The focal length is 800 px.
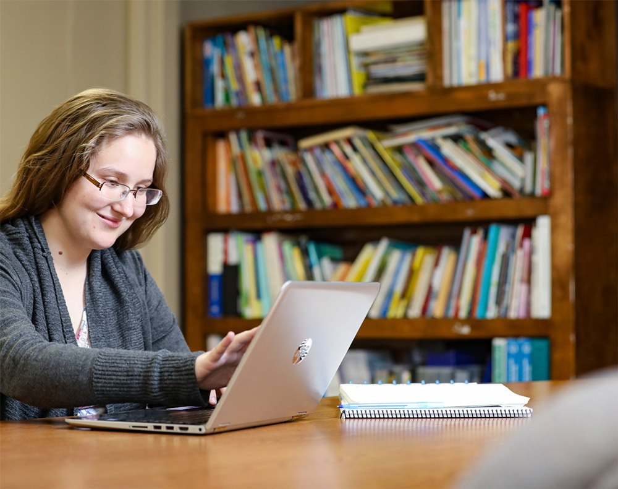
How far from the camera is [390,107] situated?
2.74 m

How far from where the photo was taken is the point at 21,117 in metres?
2.42

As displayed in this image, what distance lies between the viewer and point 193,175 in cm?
304

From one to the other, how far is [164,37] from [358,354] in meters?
1.38

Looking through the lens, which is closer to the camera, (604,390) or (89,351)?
(604,390)

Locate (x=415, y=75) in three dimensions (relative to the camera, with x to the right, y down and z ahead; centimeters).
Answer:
(37, -58, 274)

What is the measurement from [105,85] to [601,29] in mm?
1730

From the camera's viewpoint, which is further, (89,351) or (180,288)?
(180,288)

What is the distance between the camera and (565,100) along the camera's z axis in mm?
2521

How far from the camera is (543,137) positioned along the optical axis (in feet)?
8.46

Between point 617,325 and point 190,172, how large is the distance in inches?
64.3

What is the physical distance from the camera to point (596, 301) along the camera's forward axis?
2602 mm

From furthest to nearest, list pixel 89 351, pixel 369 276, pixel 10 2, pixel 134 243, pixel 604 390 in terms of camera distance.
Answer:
pixel 369 276, pixel 10 2, pixel 134 243, pixel 89 351, pixel 604 390

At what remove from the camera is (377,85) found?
9.19 feet

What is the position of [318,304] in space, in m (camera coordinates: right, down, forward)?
(0.01, 0.07, 1.00)

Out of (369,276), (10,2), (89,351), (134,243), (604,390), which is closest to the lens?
(604,390)

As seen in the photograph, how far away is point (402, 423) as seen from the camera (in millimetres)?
1105

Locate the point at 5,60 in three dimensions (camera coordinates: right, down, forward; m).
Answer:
(-0.90, -0.55, 2.37)

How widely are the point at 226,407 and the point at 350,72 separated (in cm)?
207

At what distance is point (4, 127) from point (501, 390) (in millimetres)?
1746

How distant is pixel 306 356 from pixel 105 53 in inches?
82.6

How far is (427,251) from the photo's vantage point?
9.20ft

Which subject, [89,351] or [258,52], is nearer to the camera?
[89,351]
